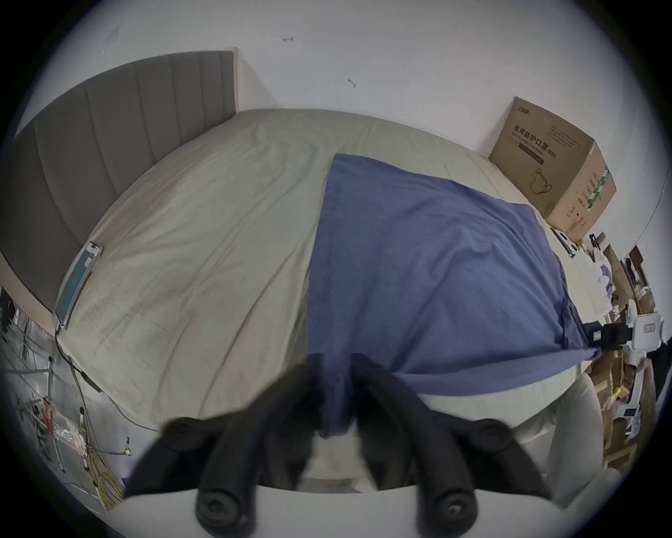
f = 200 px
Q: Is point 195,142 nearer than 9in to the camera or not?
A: No
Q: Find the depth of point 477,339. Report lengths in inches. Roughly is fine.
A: About 7in
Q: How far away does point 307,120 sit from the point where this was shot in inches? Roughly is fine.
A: About 23in
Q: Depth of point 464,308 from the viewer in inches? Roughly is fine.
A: About 8in
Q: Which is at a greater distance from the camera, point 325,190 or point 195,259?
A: Point 325,190
